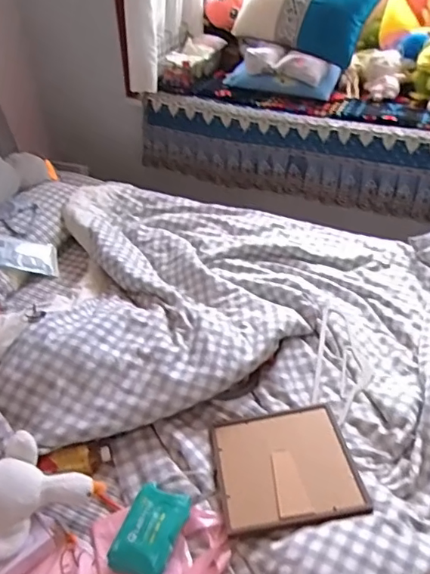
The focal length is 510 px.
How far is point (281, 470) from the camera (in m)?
1.043
